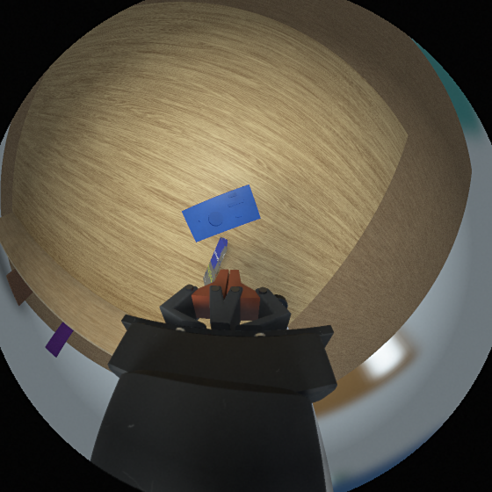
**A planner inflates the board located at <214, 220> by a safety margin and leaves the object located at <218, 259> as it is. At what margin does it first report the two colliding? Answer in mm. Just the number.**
11

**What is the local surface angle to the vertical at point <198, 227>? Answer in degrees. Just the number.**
90

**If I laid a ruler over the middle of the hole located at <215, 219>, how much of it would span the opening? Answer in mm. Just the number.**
35

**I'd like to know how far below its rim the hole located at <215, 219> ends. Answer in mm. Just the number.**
6

